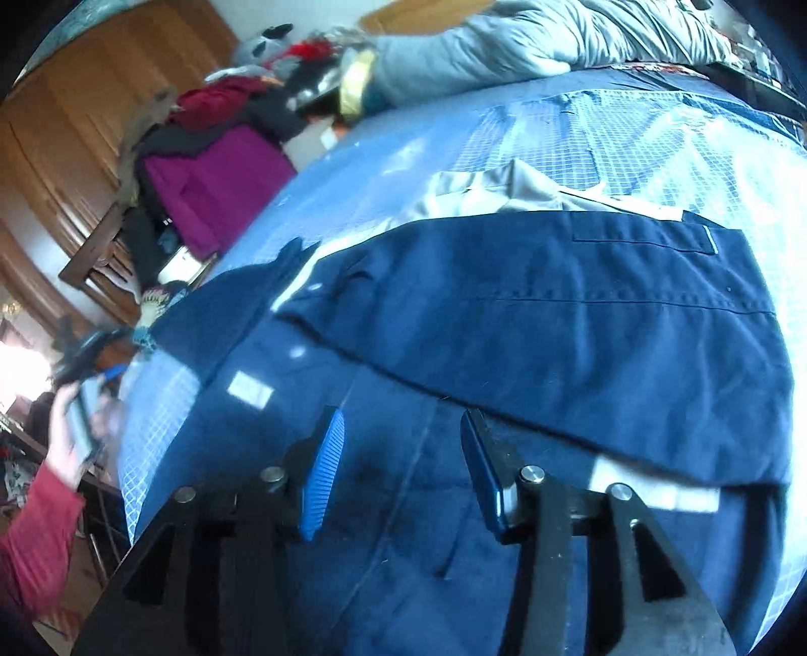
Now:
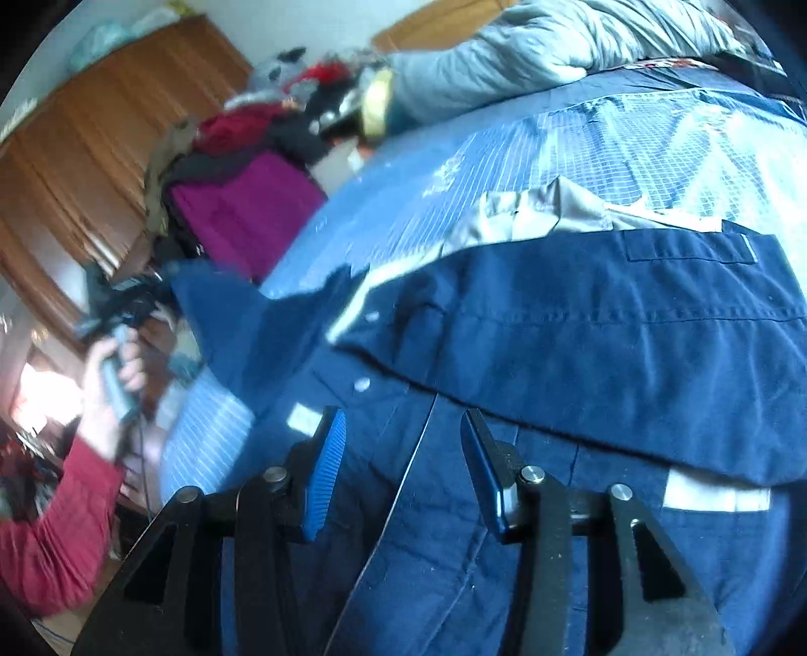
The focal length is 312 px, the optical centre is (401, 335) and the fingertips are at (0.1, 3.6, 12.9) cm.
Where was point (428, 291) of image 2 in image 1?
[364, 263]
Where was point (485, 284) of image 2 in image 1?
[422, 258]
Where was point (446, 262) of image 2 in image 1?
[386, 235]
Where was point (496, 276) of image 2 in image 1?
[435, 251]
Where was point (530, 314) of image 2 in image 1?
[462, 289]
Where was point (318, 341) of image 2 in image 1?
[264, 311]
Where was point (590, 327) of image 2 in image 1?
[522, 304]
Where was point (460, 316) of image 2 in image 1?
[392, 288]
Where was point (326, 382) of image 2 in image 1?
[266, 351]
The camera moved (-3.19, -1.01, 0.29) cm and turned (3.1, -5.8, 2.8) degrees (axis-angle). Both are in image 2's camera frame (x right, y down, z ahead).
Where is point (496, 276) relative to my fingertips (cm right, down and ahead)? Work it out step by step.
In image 1: (435, 251)
Lens distortion: too large to triangulate
Depth by eye ≈ 27.1 cm
Right of the camera ≈ 8.7 cm
Down from the camera ≈ -5.4 cm
From the fingertips = (right, down, depth) − fingertips = (8.7, -5.4, 27.1) − (0.1, 3.6, 12.9) = (8.6, -9.0, 14.2) cm
Between the fingers? no
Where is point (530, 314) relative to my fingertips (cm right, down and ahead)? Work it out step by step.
In image 1: (462, 289)
Lens distortion: too large to triangulate
Depth by eye ≈ 23.1 cm
Right of the camera ≈ 10.2 cm
Down from the camera ≈ -1.7 cm
From the fingertips = (right, down, depth) − fingertips = (10.2, -1.7, 23.1) − (0.1, 3.6, 12.9) = (10.1, -5.3, 10.2) cm
Between the fingers? no
